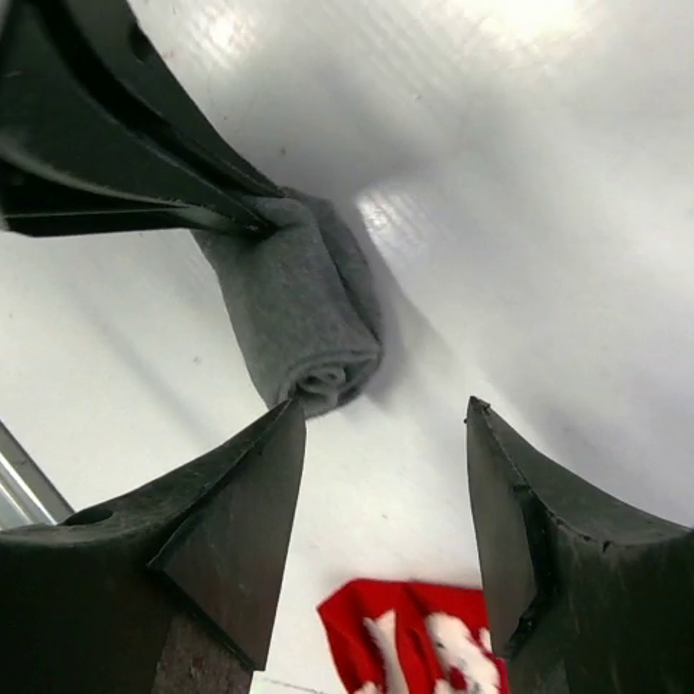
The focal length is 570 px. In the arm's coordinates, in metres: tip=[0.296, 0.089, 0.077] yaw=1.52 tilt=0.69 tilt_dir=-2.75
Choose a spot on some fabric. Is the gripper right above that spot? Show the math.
Fabric: pixel (297, 285)
Where the gripper would land: (456, 347)
Gap right in the picture ≈ -0.045 m
Gap up in the picture ≈ 0.027 m
Picture right, in the arm's axes = (cos(yaw), sin(yaw)) = (cos(1.52), sin(1.52)) = (0.051, 0.999)
Picture up, in the arm's axes = (-sin(yaw), cos(yaw)) = (-0.999, 0.051)
Move = gap right × picture right + gap up × picture up = -0.045 × (0.051, 0.999) + 0.027 × (-0.999, 0.051) = (-0.029, -0.044) m
Goal = tip + move = (0.296, 0.089) + (-0.029, -0.044) = (0.267, 0.045) m
Length of the move = √((-0.029)² + (-0.044)²) = 0.053 m
Lined up (within 0.02 m)? 0.053 ≥ 0.02, so no
